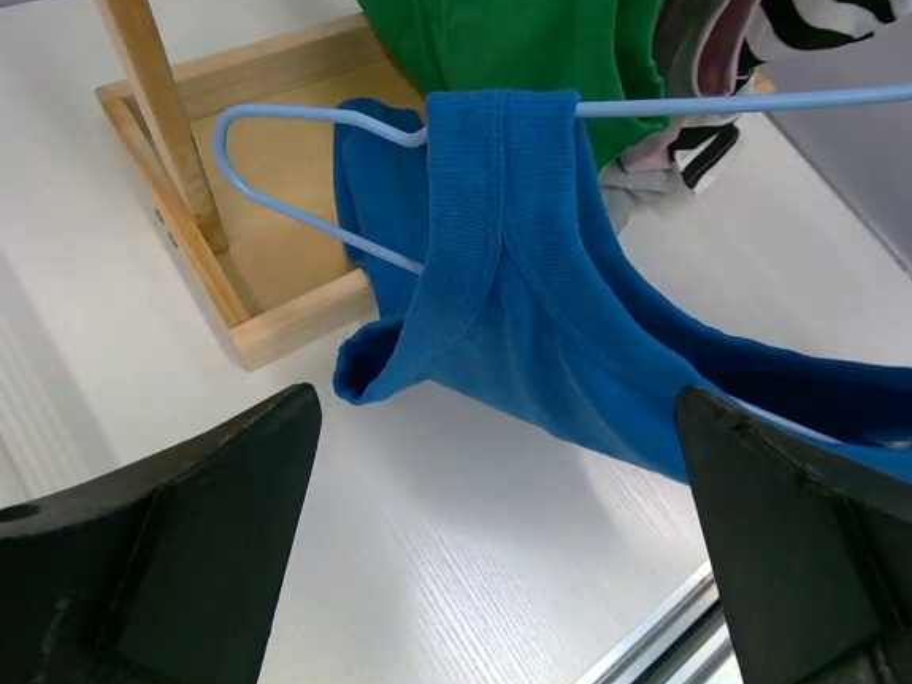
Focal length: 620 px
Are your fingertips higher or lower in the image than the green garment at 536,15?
In the image, the fingertips appear lower than the green garment at 536,15.
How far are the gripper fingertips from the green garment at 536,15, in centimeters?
Close to 25.0cm.
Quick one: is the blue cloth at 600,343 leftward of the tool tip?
Nope
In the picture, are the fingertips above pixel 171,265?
Nope.
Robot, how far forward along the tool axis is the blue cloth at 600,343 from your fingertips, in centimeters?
That'd be 4.9cm.
